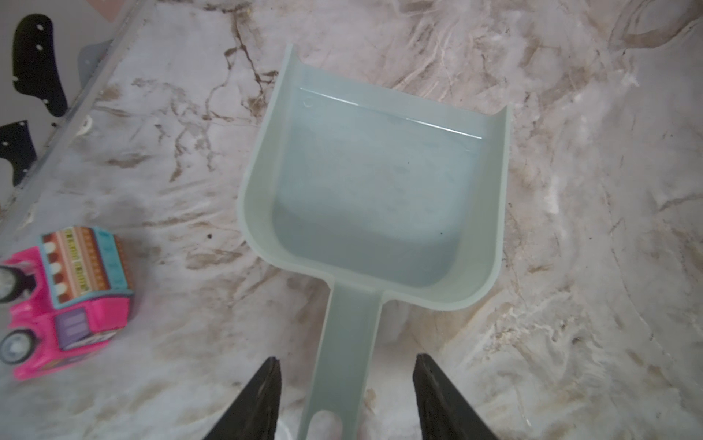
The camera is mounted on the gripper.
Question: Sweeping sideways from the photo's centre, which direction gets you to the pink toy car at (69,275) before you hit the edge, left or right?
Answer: left

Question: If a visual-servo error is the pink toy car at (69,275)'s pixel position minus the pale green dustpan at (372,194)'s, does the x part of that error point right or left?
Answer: left

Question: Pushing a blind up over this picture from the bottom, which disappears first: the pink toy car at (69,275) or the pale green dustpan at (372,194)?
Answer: the pink toy car

